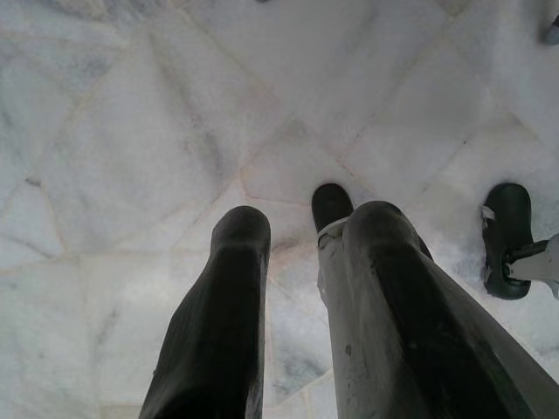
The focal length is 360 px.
Find the distance between the point at [171, 156] and the camera. (in inches) Leave out the unit. 23.8
Estimate how far from the lens the point at [206, 115] is. (in inches) Leave out the unit. 23.1
Looking at this photo, is the point at [142, 360] farther from the camera than the point at [529, 276]? yes
